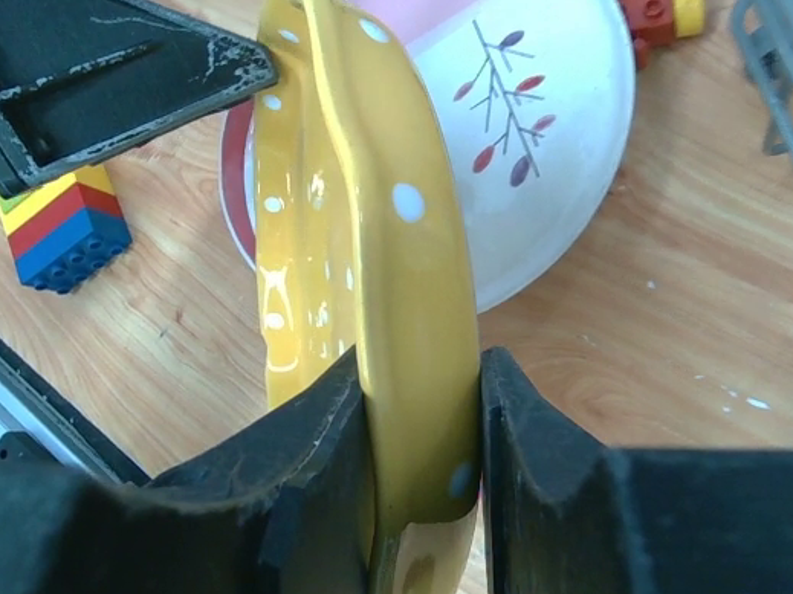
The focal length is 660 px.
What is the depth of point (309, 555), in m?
0.076
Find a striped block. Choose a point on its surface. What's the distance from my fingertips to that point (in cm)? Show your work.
Where the fingertips would meet: at (431, 353), depth ~ 14.9 cm
Striped block: at (63, 225), depth ~ 40.5 cm
Ahead = object depth - fingertip depth = 40.5 - 14.9 = 25.6 cm
Right of the fingertips ~ -24.0 cm
Down from the fingertips ~ -4.8 cm
Distance = sqrt(ahead**2 + right**2 + down**2) = sqrt(25.6**2 + (-24.0)**2 + (-4.8)**2) = 35.4 cm
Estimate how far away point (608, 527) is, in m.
0.034
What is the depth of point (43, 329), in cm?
43.7
